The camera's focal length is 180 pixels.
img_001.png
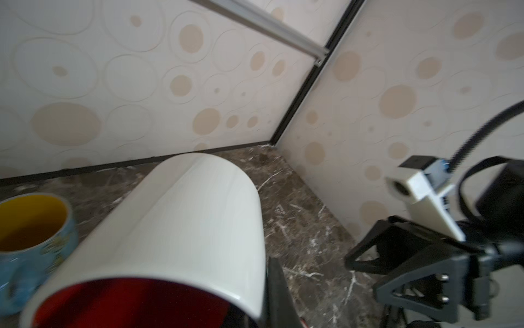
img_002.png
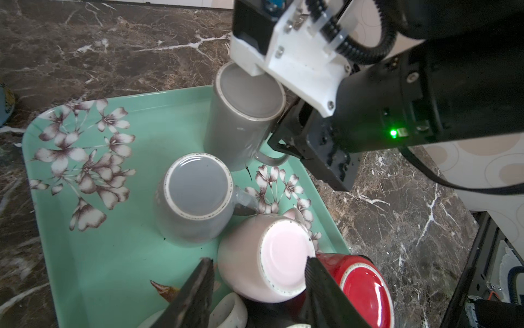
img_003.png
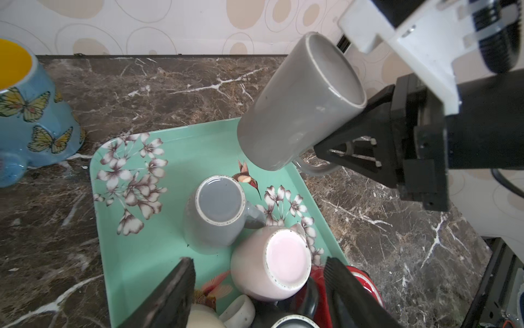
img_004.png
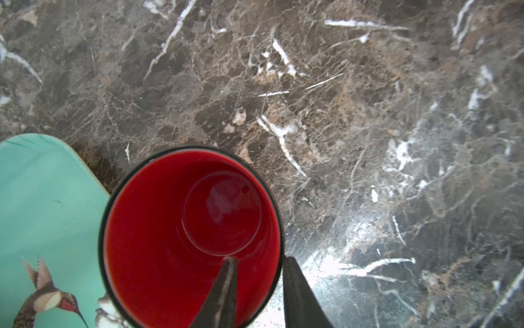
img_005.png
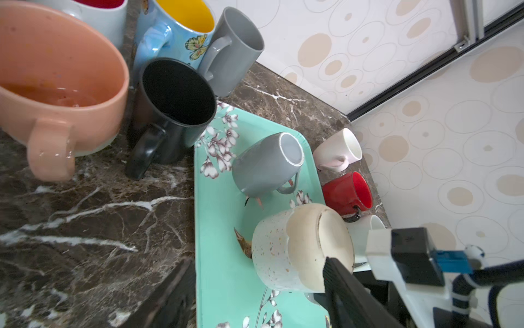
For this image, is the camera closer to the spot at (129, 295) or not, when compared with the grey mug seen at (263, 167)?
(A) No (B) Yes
(B)
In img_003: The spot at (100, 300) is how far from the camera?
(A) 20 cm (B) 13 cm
(A)
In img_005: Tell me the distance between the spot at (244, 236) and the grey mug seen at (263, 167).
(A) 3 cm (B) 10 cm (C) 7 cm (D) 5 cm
(B)
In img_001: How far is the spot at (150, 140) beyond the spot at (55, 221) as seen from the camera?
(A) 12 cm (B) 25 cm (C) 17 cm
(B)
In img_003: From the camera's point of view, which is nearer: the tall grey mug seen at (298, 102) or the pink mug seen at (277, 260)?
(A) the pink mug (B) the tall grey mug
(B)
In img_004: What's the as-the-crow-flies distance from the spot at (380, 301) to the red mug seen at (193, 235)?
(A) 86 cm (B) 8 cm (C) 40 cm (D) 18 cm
(D)
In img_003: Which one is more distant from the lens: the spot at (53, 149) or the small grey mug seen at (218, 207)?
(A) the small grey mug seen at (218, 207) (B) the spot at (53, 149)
(B)
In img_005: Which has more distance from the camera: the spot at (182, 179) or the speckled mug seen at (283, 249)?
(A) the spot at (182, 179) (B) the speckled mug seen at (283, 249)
(A)
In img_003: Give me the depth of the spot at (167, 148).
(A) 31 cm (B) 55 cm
(A)
